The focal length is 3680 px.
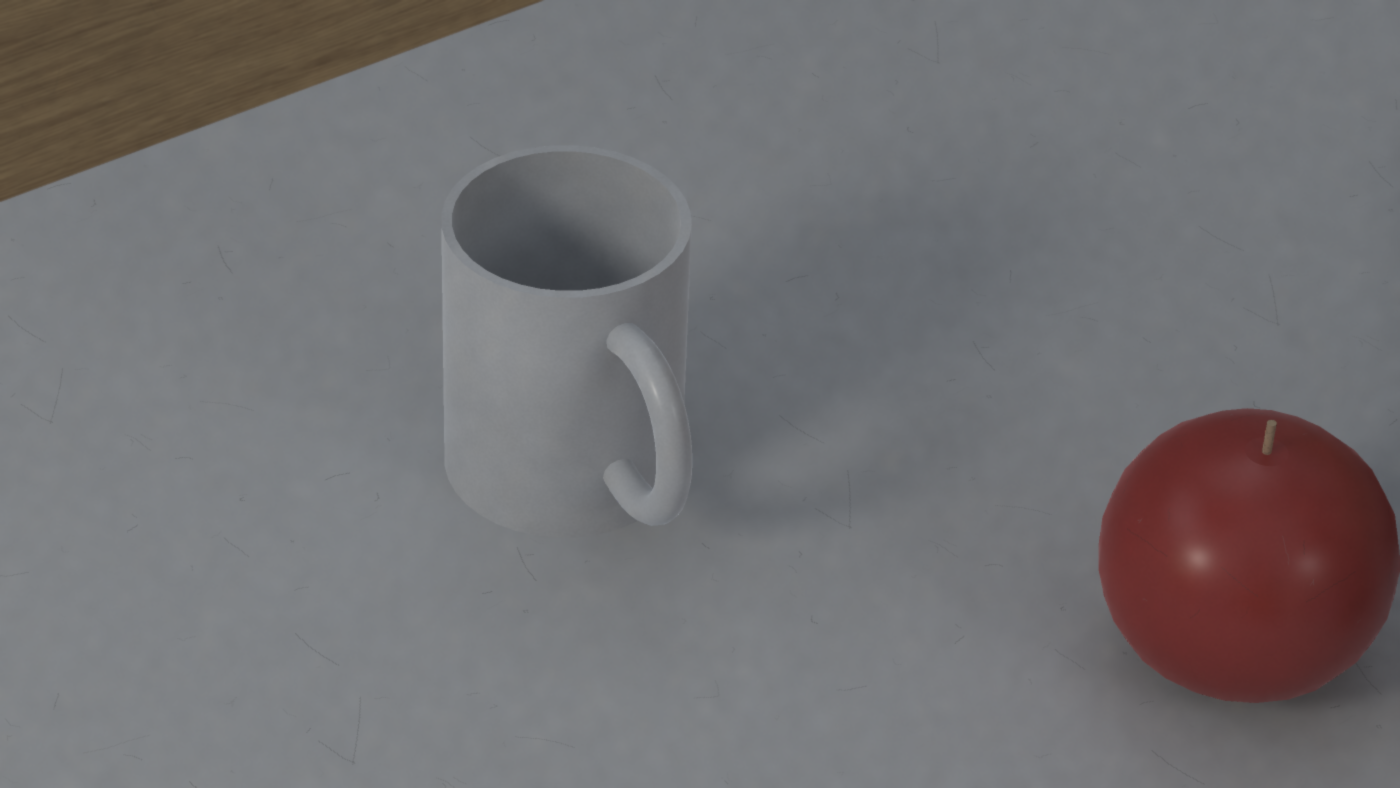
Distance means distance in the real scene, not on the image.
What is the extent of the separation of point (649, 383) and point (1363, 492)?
19.4 cm

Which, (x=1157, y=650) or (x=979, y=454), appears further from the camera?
(x=979, y=454)

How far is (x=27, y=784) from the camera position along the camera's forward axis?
3.213 ft

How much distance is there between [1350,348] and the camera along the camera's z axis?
1.140m

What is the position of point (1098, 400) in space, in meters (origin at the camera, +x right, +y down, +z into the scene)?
(0.121, 0.002, 1.116)

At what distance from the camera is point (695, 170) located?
1199 mm

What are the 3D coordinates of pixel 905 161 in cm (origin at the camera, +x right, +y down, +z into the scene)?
(6.7, -7.6, 120.6)

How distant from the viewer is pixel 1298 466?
982 millimetres

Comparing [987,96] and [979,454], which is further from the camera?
[987,96]

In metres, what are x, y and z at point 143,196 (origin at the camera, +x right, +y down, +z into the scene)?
(-0.178, -0.063, 1.178)

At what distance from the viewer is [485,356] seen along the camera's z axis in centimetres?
102.7

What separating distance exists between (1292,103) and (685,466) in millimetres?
330

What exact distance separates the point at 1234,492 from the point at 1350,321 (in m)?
0.191

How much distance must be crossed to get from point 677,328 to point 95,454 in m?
0.181

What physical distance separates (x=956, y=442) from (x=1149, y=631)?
0.421ft

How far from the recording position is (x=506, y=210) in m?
1.062

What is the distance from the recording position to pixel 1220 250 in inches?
46.28

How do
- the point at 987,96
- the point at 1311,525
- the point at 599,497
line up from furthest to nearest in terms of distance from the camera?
the point at 987,96
the point at 599,497
the point at 1311,525

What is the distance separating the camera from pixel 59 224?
1.165 metres

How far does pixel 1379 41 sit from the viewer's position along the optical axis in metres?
1.269

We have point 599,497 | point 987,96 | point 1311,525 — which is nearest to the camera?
point 1311,525

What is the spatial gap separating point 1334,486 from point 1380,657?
0.077 m
